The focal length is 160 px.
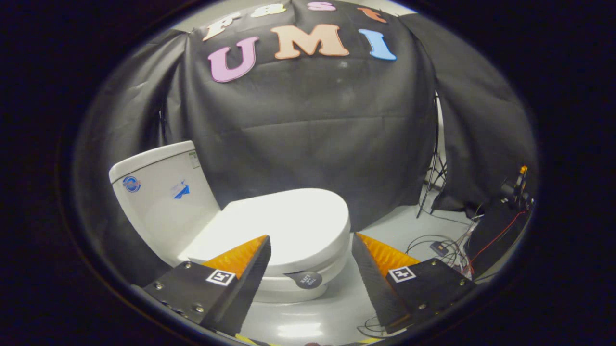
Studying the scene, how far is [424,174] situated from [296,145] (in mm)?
774

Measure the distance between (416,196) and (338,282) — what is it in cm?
77.9

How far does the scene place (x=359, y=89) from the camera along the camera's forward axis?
1.940 ft

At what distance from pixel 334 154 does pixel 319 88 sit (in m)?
0.361

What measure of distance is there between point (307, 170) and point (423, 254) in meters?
0.734

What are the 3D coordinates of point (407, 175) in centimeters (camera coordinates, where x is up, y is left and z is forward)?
(2.3, -52.5, 75.5)

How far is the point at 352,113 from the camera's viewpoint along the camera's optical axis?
63.7 cm

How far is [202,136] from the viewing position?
2.165ft

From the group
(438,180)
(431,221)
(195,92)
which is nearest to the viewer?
(195,92)

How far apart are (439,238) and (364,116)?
807 mm

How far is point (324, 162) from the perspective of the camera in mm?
723

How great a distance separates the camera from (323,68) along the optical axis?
0.557 m

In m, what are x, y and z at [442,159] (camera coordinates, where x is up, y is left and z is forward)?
(0.142, -0.824, 0.745)

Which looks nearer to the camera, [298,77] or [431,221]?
[298,77]

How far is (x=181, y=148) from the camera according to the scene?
0.379 m

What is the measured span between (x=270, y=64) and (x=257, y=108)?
277 millimetres

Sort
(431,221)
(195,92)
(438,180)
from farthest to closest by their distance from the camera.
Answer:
(438,180) > (431,221) > (195,92)

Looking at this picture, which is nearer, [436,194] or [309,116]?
[309,116]

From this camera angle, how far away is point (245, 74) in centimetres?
56.1

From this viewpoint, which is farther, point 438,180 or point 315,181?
point 438,180

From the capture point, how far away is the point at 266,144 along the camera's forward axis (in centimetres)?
69.5

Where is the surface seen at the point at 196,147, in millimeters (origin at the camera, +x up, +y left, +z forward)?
(199, 626, 673)

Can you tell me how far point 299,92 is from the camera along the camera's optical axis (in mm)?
609
